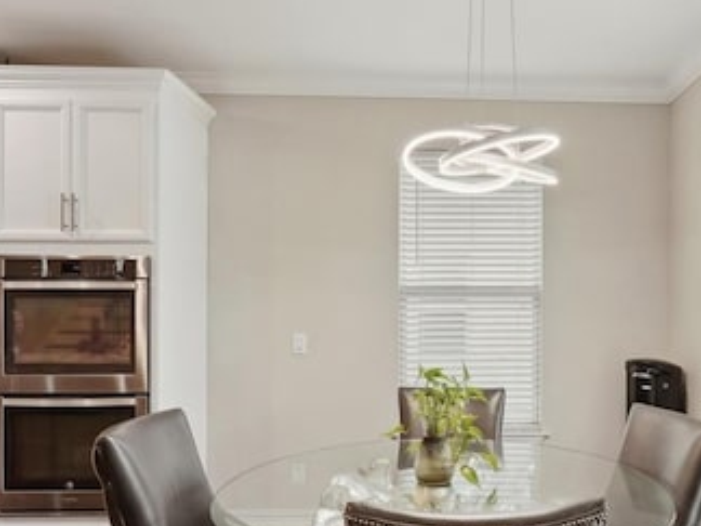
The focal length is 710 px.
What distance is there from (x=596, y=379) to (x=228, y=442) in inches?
87.3

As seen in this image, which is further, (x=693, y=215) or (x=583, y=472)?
(x=693, y=215)

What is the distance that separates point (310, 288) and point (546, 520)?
10.1 feet

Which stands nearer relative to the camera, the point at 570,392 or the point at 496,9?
the point at 496,9

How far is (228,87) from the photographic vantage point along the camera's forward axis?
4.42 metres

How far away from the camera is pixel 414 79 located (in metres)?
4.23

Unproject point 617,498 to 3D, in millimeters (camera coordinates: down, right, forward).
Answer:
(781, 880, 2206)

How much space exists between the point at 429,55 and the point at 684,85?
1.44m

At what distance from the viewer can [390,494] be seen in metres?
2.30

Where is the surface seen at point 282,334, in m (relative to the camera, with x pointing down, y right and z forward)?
(0.43, -0.38, 4.34)

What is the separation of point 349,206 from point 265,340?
3.08 feet

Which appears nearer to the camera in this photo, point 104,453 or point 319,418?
point 104,453

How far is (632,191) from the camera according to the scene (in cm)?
414

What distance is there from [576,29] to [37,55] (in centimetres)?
283

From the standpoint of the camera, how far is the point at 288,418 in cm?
430

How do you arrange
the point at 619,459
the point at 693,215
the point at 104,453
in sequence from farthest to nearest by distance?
the point at 693,215 → the point at 619,459 → the point at 104,453

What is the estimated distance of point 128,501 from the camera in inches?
86.0

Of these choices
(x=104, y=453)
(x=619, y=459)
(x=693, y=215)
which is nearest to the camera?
(x=104, y=453)

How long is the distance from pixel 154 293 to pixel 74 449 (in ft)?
2.82

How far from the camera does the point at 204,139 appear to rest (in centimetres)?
440

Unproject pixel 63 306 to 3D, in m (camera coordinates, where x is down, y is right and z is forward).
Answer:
(0.22, -1.37, 3.79)

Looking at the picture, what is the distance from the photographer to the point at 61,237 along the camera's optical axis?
3.81 m

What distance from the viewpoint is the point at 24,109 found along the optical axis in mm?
3867
